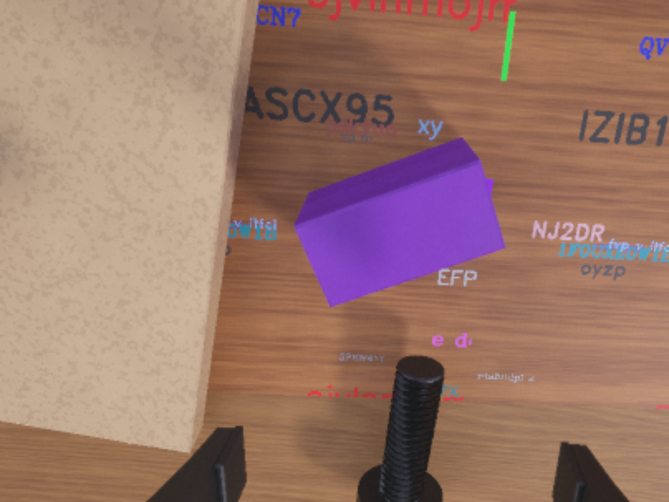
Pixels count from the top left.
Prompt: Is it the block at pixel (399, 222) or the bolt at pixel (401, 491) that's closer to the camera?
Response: block

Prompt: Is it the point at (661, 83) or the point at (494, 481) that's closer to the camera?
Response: point at (661, 83)

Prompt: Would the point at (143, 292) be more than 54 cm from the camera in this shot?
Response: no

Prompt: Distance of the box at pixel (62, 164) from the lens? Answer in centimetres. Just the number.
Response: 20.7

